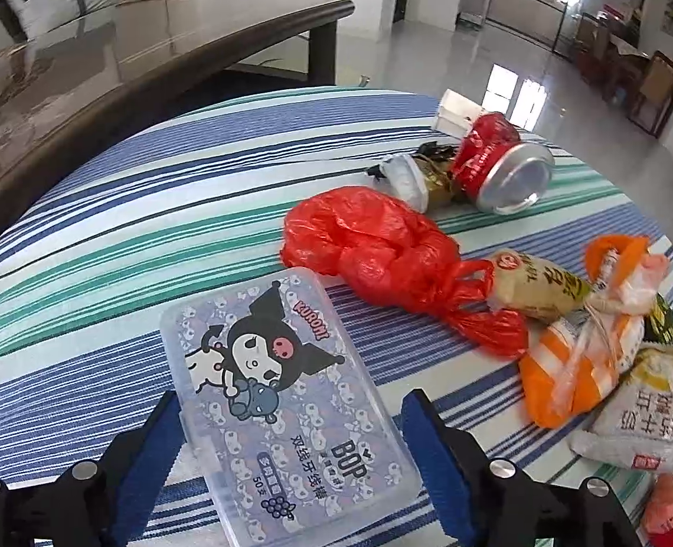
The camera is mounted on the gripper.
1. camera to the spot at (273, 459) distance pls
Looks like 95 mm.
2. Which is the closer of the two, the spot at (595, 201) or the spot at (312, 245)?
The spot at (312, 245).
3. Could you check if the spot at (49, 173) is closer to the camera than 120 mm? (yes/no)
No.
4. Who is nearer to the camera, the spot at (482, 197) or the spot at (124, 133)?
The spot at (482, 197) is in front.
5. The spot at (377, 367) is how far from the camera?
It's roughly 152 mm from the lens.
